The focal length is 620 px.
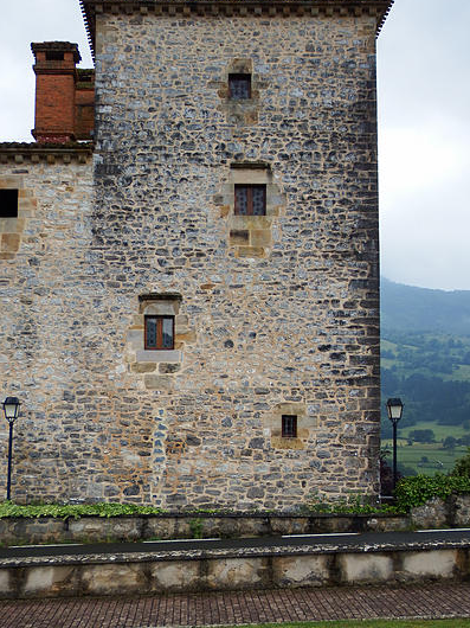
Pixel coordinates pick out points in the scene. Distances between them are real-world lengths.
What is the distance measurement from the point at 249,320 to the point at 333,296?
6.69ft

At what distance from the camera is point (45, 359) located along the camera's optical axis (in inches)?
562

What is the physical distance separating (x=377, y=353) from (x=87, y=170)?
8031mm

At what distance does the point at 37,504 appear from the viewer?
45.6ft

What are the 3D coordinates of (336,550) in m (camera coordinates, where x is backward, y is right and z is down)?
(-9.95, 1.62, 3.75)

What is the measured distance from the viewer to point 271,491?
1400 cm

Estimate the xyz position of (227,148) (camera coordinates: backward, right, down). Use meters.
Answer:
(-14.75, -0.17, -3.92)

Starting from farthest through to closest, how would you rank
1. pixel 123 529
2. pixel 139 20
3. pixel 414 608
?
pixel 139 20 > pixel 123 529 > pixel 414 608

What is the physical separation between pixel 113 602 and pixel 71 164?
971 cm

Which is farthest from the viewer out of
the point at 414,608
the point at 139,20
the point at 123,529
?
the point at 139,20

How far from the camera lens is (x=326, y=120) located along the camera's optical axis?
1487 cm

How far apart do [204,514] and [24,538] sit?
3577mm

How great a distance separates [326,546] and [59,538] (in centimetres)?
553

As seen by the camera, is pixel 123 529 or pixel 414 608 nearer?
pixel 414 608

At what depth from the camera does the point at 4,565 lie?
9543mm

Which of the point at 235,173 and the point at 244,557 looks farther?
the point at 235,173

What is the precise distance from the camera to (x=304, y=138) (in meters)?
14.8

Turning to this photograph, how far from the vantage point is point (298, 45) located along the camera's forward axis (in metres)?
15.0

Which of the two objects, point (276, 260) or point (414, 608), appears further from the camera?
point (276, 260)

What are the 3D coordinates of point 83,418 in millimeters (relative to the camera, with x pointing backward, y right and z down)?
(-14146, -3448, 2384)

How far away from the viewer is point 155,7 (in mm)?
14793

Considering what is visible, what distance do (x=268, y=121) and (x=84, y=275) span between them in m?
5.67

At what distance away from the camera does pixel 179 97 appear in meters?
14.8
